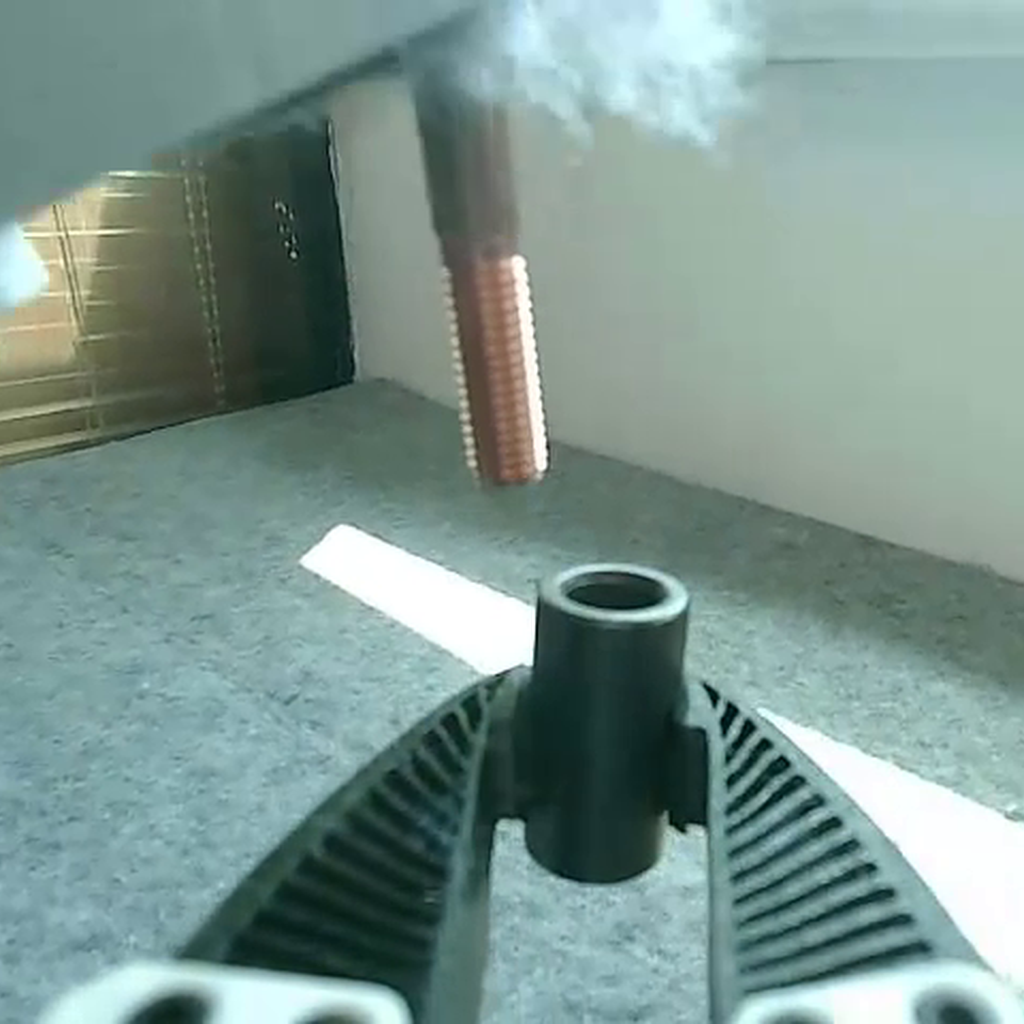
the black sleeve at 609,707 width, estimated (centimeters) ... 2
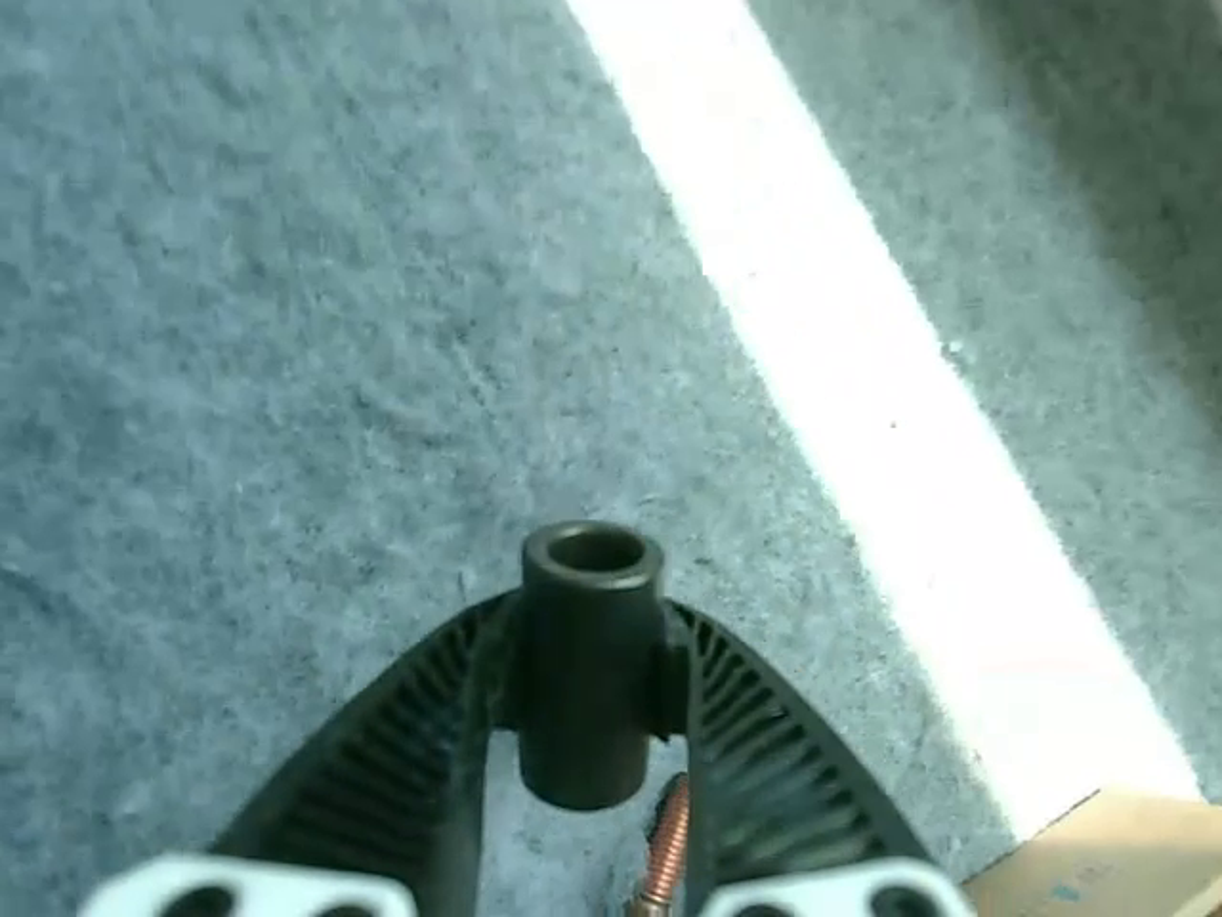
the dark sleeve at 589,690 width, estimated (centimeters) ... 2
